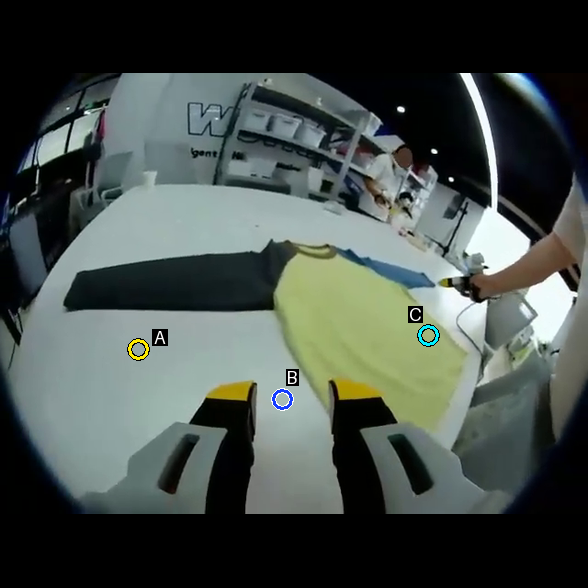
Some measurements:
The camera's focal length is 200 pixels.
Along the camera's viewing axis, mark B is 16 cm out.
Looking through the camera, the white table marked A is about 14 cm away.
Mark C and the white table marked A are 45 cm apart.
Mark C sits 31 cm from the camera.
